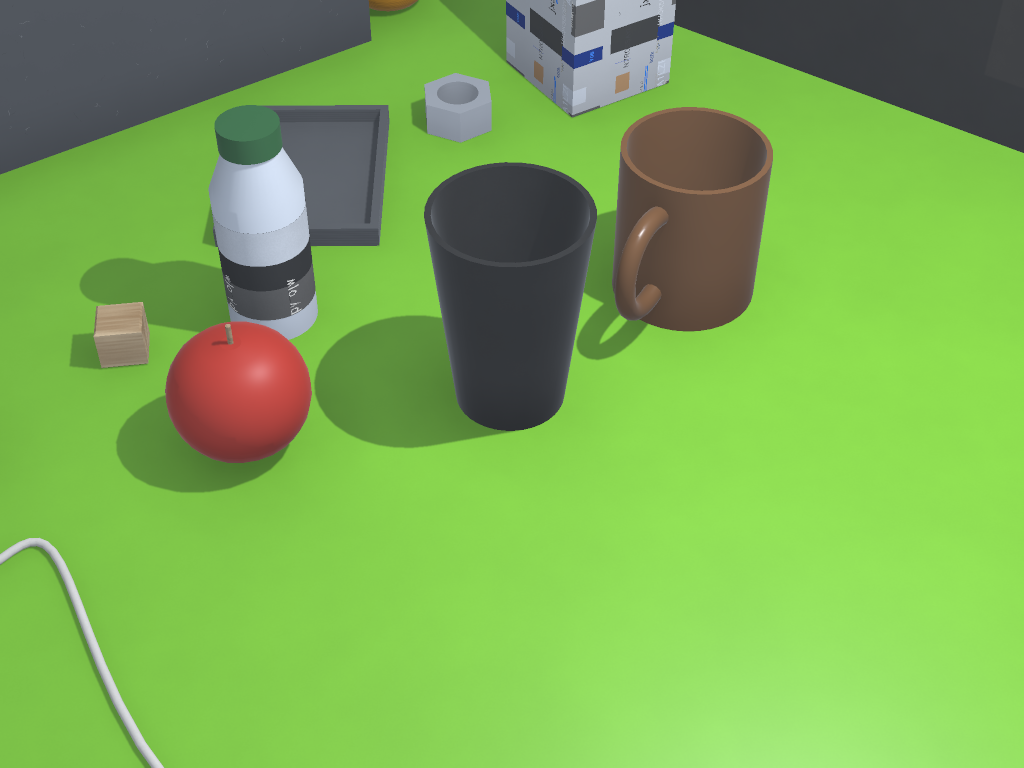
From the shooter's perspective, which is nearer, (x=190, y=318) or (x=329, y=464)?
(x=329, y=464)

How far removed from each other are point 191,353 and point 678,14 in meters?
0.587

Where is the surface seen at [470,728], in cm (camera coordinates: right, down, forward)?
(-1.6, 13.6, 58.7)

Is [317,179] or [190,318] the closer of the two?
[190,318]

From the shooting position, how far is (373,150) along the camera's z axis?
86.8cm

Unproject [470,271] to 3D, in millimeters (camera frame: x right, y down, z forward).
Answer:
(-18, -48, 630)

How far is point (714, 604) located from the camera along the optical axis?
24.86 inches

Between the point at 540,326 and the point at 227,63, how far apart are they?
356 millimetres

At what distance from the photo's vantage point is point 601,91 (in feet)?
2.946

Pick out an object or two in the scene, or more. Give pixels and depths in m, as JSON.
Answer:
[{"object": "cube", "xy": [121, 334], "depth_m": 0.723}, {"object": "mug", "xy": [689, 226], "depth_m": 0.712}]

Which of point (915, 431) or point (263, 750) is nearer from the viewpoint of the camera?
point (263, 750)

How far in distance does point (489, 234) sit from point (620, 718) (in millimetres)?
235

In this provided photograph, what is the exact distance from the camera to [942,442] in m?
0.701

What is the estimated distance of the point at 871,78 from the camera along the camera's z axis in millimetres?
1040

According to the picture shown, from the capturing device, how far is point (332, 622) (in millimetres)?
624

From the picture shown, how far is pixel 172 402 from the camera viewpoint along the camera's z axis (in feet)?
2.171

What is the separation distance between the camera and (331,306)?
77.1cm

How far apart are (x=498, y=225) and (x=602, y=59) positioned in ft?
0.758
